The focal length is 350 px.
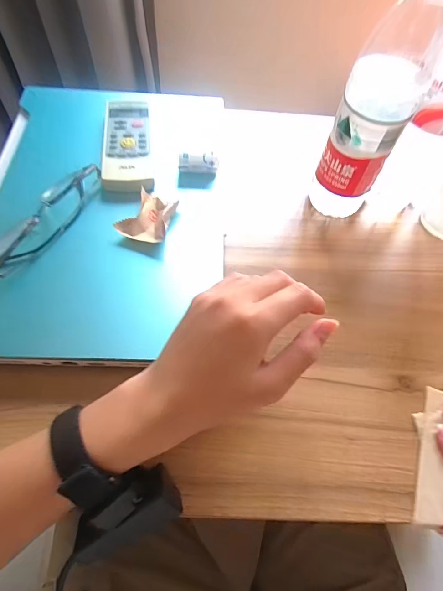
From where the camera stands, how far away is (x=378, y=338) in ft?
1.091

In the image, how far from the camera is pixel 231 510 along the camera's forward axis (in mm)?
262

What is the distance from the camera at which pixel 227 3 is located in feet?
4.105

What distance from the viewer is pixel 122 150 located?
1.234ft

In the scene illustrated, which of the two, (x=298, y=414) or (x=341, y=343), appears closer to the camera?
(x=298, y=414)

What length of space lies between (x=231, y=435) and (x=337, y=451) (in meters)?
0.088

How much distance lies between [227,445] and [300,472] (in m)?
0.060

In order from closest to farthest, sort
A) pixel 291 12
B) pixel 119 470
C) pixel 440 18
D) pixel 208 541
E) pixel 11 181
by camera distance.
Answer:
pixel 119 470 < pixel 440 18 < pixel 11 181 < pixel 208 541 < pixel 291 12

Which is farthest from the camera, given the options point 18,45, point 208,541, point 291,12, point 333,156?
point 291,12

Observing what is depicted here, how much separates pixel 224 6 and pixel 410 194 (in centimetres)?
126.5

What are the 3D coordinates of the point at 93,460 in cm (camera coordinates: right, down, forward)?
(-7.8, 10.1, 21.1)

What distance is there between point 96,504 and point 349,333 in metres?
0.252

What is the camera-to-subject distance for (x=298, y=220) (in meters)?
0.399

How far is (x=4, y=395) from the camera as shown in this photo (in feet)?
0.993

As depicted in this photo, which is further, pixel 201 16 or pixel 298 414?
pixel 201 16

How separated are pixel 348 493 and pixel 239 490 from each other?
8.7 centimetres

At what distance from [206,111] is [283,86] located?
1157mm

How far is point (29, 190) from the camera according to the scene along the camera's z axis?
40.3 centimetres

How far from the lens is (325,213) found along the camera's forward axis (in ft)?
1.332

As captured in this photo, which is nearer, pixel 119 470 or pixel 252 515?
pixel 119 470

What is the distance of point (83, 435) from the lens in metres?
0.221

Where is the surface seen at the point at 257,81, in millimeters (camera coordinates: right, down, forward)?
(144, -860, 1393)

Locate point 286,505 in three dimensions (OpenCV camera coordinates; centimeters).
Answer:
(5.0, 16.0, 26.4)
